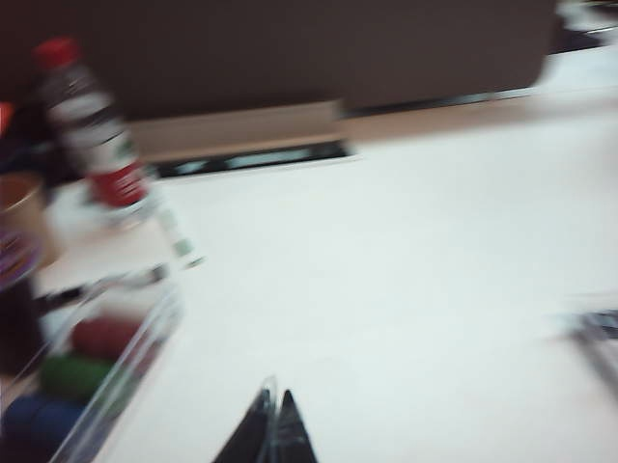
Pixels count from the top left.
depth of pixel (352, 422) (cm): 34
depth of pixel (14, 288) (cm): 33
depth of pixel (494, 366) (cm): 38
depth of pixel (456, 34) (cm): 72
